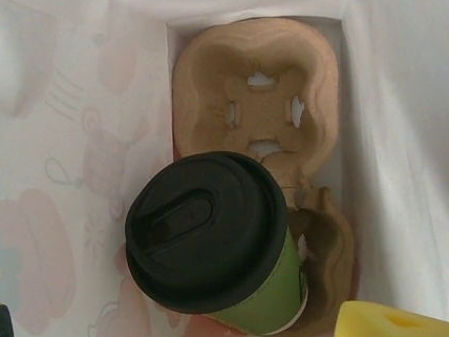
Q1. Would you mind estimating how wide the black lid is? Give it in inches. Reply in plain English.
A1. 3.2 inches

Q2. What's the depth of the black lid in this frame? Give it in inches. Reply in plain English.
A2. Depth: 8.0 inches.

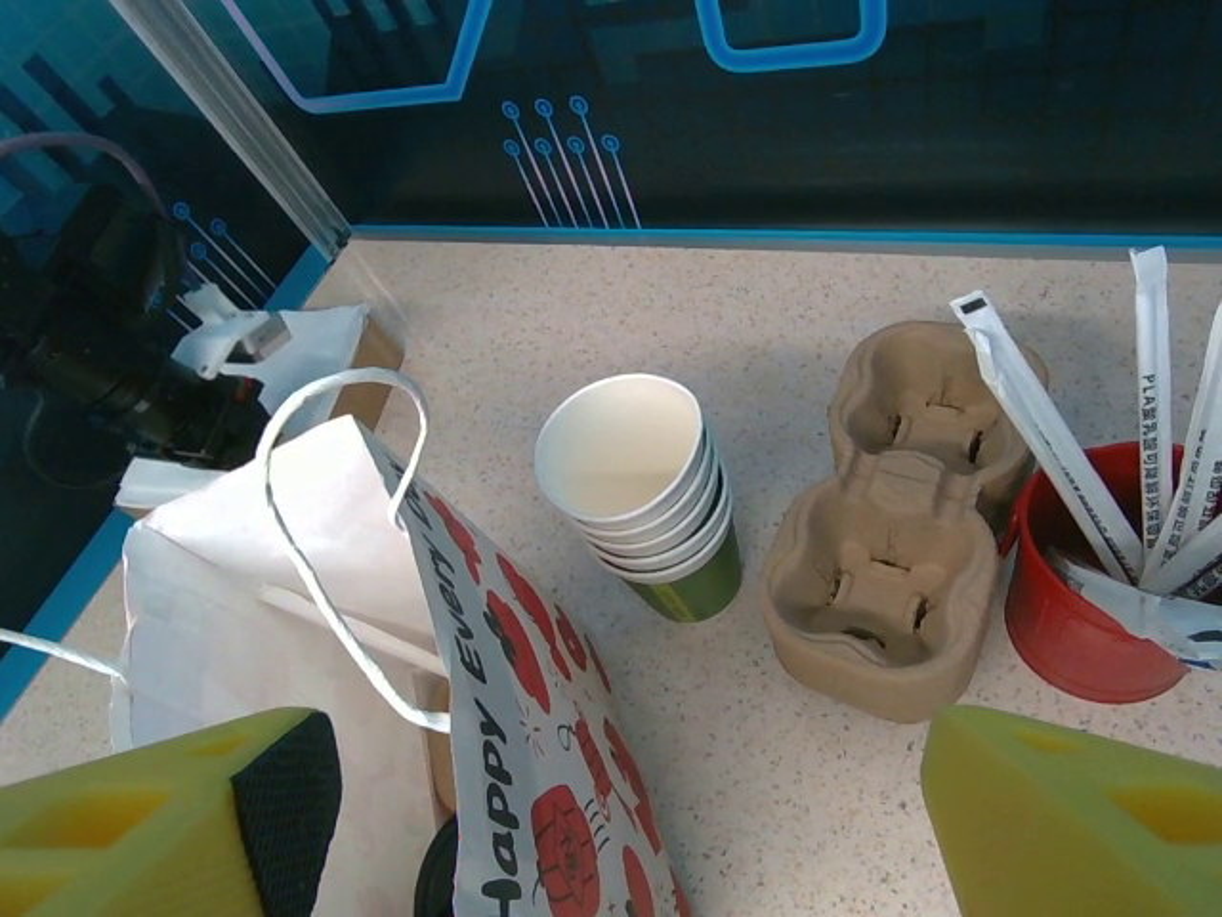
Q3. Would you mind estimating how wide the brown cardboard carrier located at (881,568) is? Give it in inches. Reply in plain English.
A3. 3.7 inches

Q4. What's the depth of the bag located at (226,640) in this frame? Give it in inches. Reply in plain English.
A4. Depth: 13.3 inches.

